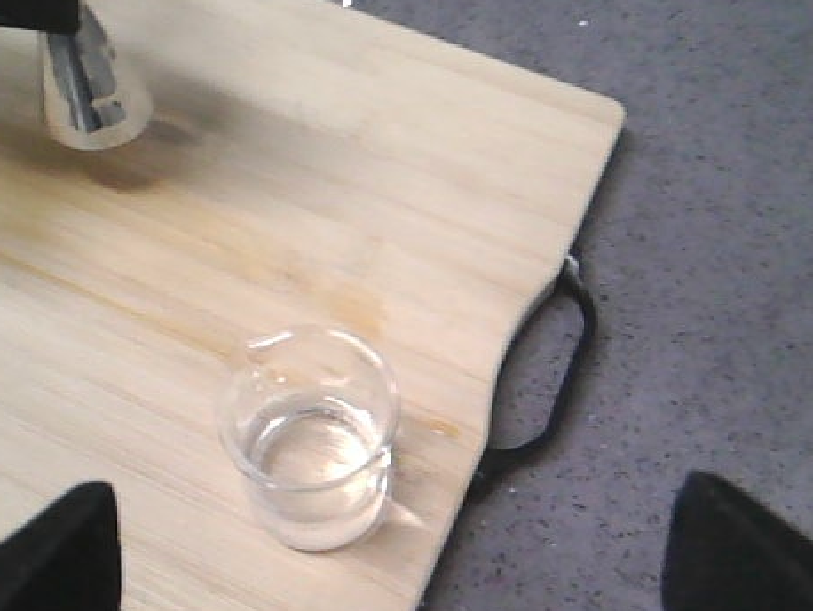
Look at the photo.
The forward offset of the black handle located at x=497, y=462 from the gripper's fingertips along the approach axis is 156 mm.
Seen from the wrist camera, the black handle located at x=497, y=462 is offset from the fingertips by 32 mm to the right.
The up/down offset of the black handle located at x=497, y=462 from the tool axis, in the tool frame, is 82 mm down.
